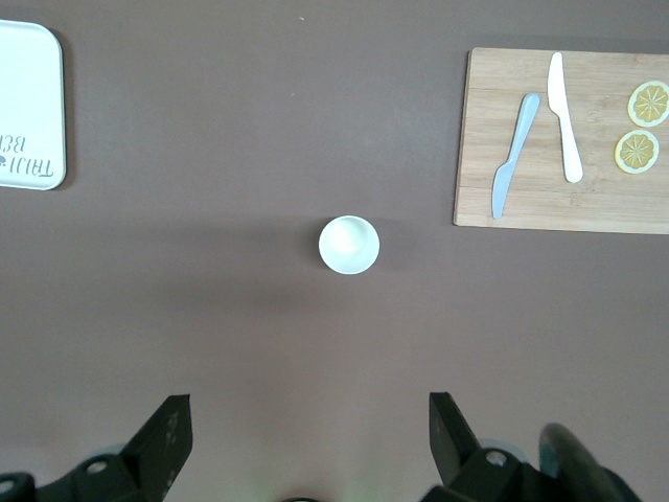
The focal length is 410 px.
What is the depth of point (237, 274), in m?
0.609
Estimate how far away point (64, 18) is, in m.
0.545
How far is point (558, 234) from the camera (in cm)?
59.4
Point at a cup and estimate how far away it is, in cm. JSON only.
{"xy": [349, 240], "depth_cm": 57.5}
